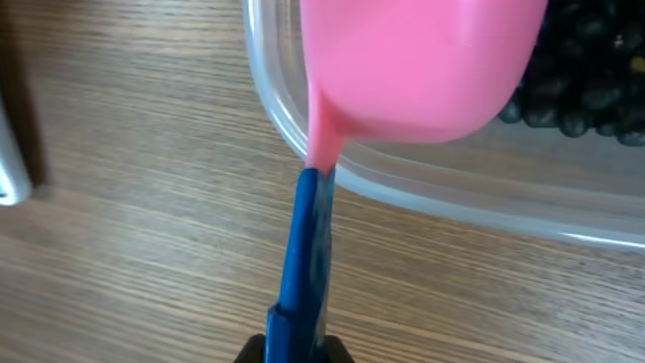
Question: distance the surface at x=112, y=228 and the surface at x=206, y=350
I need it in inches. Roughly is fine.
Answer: It comes to 4 inches.

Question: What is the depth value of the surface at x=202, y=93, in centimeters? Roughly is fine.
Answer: 19 centimeters or so.

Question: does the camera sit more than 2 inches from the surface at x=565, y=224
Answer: Yep

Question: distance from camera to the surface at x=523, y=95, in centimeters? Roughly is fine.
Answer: Its depth is about 14 centimeters.

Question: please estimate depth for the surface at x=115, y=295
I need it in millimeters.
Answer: About 267 millimeters.

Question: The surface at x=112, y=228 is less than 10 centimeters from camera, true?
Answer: Nope

